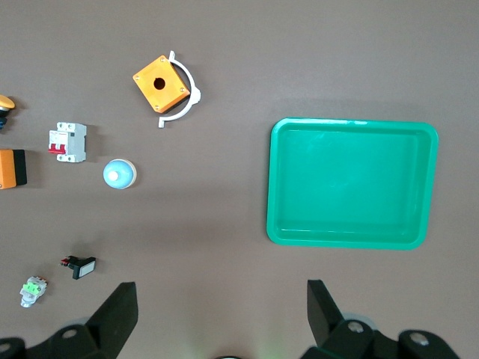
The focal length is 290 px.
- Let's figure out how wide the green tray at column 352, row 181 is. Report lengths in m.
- Approx. 0.329m
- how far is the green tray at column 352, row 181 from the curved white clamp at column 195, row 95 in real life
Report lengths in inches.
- Approx. 14.6in
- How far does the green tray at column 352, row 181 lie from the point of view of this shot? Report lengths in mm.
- Approx. 611mm
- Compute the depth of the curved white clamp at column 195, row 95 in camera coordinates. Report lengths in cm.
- Approx. 58.1cm
